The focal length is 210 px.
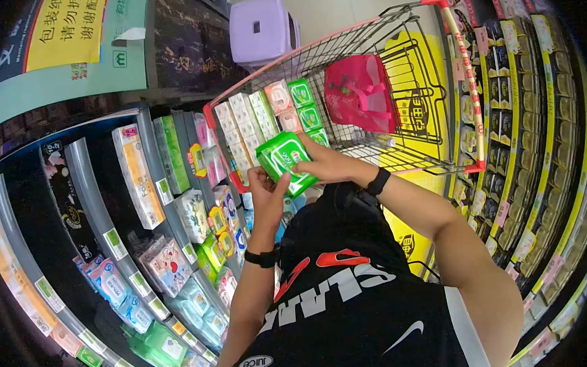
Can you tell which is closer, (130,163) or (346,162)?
(346,162)

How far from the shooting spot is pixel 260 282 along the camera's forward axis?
1.284 feet

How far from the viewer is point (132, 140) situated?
0.438m

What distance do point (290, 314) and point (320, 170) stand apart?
0.247m

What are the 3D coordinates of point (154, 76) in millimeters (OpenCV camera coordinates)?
(-390, -298, 425)

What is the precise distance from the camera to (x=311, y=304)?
0.261m

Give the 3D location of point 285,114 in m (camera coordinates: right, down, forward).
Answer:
(-0.034, -0.284, 0.821)

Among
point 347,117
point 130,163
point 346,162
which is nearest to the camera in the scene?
point 346,162

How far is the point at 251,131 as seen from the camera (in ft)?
2.271

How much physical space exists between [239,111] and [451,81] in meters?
1.287

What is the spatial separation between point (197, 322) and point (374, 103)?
3.464ft

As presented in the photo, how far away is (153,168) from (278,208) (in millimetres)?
423

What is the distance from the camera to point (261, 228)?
394mm

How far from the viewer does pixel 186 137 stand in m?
0.727

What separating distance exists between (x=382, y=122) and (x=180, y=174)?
79.1 cm

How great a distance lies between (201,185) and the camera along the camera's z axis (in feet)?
2.611

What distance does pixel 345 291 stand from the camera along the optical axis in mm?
258

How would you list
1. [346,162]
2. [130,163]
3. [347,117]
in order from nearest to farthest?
[346,162] < [130,163] < [347,117]

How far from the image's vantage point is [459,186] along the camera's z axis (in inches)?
40.54

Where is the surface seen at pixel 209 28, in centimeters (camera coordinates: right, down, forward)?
(-37.9, -70.3, 68.1)

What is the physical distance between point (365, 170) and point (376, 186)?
37 mm
